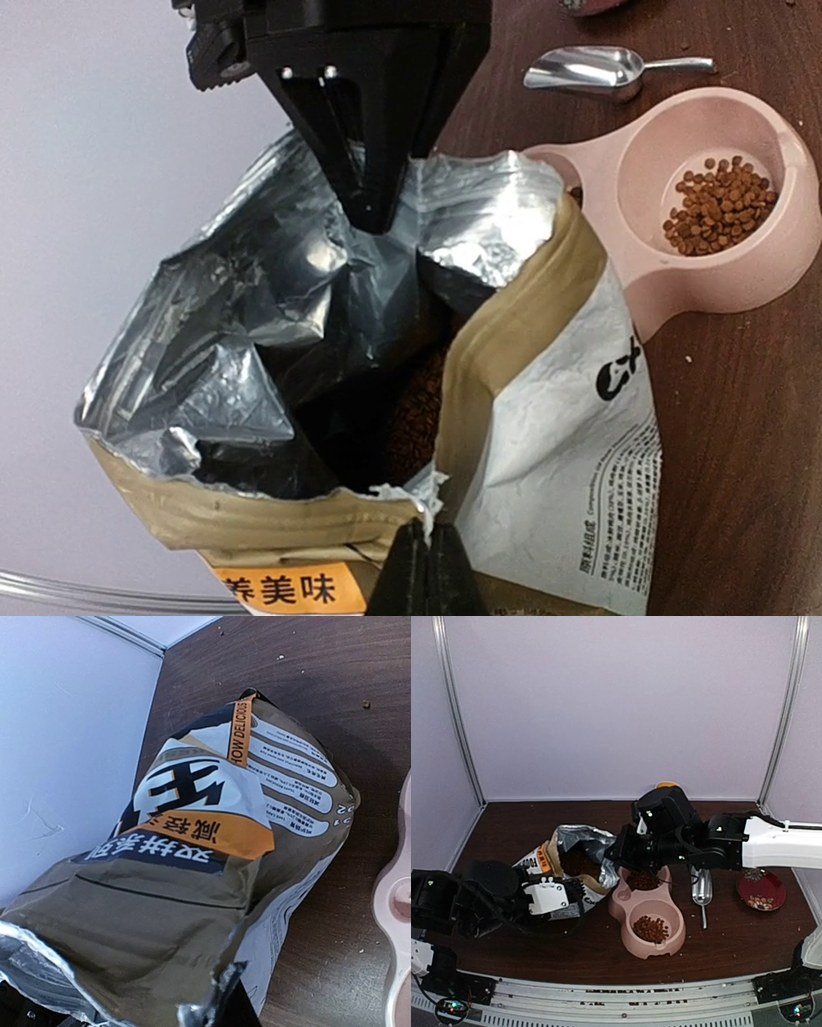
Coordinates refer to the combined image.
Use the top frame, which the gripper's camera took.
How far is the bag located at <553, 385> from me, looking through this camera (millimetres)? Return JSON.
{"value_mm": 118}
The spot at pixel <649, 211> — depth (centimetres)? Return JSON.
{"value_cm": 28.2}
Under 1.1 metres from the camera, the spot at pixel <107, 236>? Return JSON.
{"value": true}
